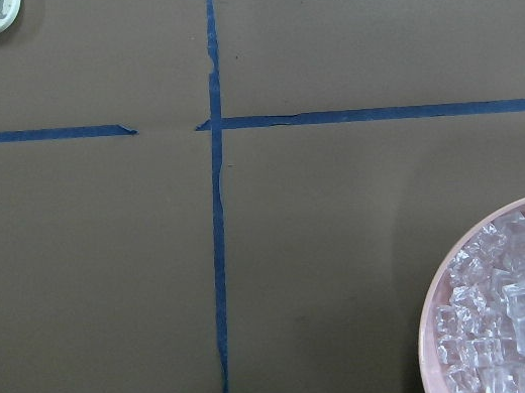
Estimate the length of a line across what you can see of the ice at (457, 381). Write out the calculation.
True size ≈ 2.2 cm
Opposite edges: (447, 386), (475, 375)
Size in the image = √((475 − 447)² + (386 − 375)²) = 30 px
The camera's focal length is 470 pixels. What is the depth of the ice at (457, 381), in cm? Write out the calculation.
Distance = focal length × true size / size in the image = 470 × 2.2 / 30 = 34.5 cm
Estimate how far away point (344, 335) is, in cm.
39.4
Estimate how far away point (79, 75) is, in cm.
43.1
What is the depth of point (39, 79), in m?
0.436
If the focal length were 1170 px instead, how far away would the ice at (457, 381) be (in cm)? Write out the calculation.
Distance = focal length × true size / size in the image = 1170 × 2.2 / 30 = 85.8 cm
